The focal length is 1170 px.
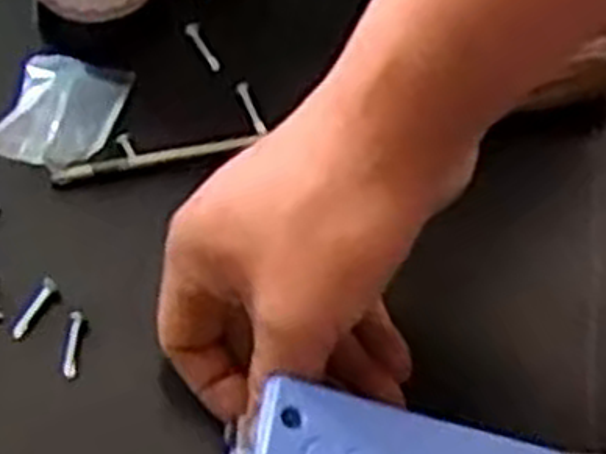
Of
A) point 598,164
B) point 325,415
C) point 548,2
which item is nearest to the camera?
point 548,2

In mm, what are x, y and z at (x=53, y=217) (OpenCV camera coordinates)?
(-100, -4, 462)

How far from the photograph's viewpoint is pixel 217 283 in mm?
386

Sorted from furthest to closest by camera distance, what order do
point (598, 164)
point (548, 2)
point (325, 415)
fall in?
point (598, 164)
point (325, 415)
point (548, 2)

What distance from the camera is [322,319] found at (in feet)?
1.205

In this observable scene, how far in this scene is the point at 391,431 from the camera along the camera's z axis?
0.375 m

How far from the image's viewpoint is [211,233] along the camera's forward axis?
37.7cm

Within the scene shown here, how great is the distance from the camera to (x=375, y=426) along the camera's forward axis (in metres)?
0.374

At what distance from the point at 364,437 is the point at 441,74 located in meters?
0.116

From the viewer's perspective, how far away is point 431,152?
35.0 cm

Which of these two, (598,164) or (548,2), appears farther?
(598,164)

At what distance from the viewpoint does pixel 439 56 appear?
336 mm

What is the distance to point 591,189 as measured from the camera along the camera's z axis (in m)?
0.627

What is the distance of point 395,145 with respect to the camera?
0.346 metres

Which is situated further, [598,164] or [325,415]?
[598,164]

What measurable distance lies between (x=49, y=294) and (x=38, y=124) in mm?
79

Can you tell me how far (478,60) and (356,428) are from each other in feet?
0.396

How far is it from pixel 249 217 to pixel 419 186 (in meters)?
0.053

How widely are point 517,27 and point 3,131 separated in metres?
0.224

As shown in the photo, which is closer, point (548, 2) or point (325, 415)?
point (548, 2)

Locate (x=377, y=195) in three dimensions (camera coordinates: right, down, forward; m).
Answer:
(0.022, -0.009, 0.351)

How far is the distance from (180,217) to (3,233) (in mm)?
100

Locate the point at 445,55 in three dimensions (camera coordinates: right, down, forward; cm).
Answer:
(4.0, -4.9, 33.6)
